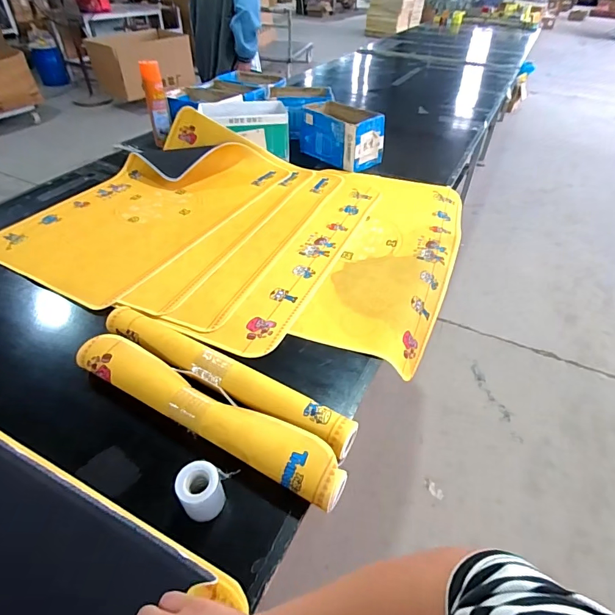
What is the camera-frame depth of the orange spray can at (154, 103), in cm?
139.2
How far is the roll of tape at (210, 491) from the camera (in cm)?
52.9
